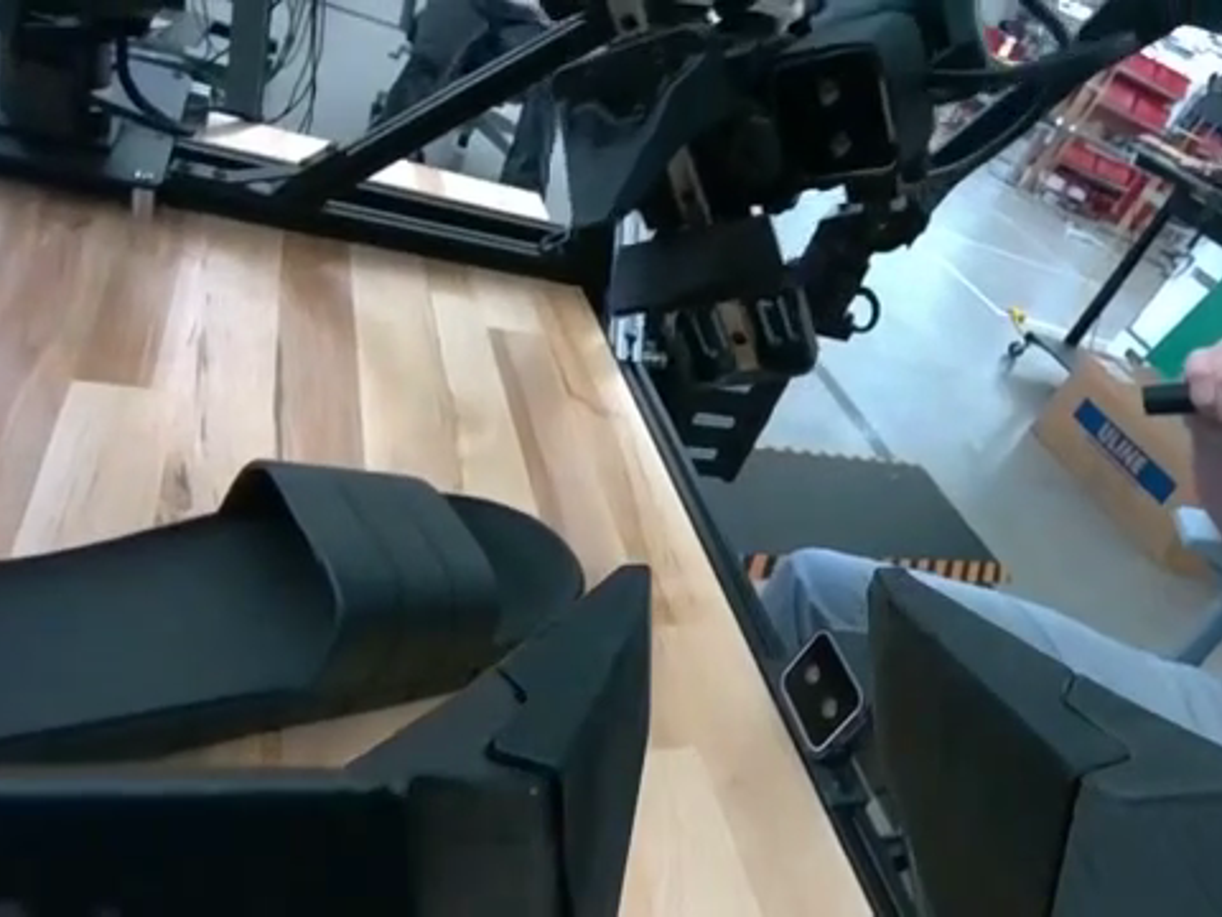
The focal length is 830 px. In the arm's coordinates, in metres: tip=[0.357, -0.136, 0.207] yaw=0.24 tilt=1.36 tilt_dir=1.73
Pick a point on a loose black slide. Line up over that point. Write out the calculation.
Loose black slide: at (212, 612)
Spot straight below the gripper: below the image
Error right in the image ≈ -0.126 m
Error up in the image ≈ 0.139 m
Image right, in the arm's axes = (cos(yaw), sin(yaw)) = (cos(0.24), sin(0.24)) = (0.971, 0.238)
Image up, in the arm's axes = (-sin(yaw), cos(yaw)) = (-0.238, 0.971)
Move = error right · image right + error up · image up = -0.126 · (0.971, 0.238) + 0.139 · (-0.238, 0.971) = (-0.155, 0.105) m
Goal = tip + move = (0.357, -0.136) + (-0.155, 0.105) = (0.202, -0.031) m
Distance to move = √((-0.155)² + 0.105²) = 0.187 m
Lined up before moving (within 0.02 m)? 0.187 ≥ 0.02, so no
